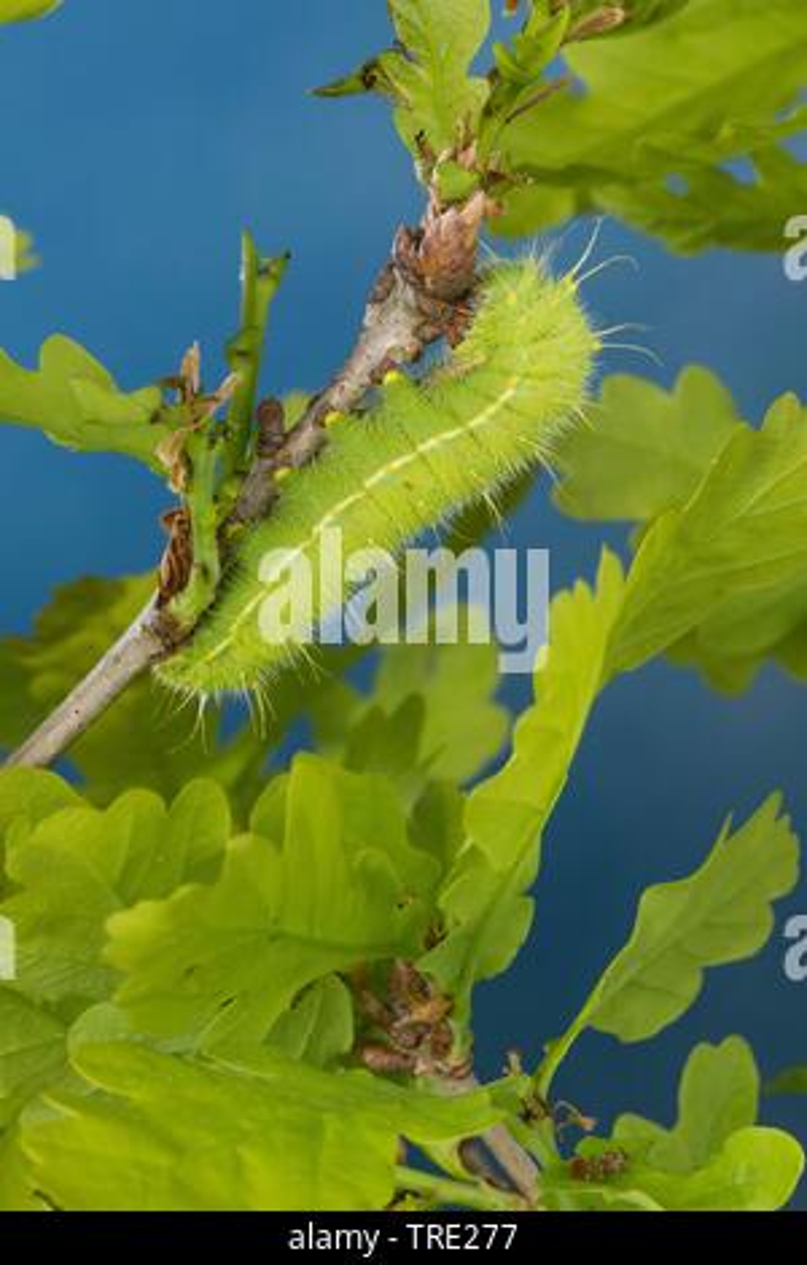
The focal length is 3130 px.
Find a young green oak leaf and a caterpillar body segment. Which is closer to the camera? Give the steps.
Young green oak leaf: at (238, 1129), depth ≈ 27.6 cm
Caterpillar body segment: at (404, 469), depth ≈ 32.7 cm
Depths: 27.6 < 32.7
Closer: young green oak leaf
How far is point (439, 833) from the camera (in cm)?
34.1
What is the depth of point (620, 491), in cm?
42.8
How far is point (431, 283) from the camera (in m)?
0.303
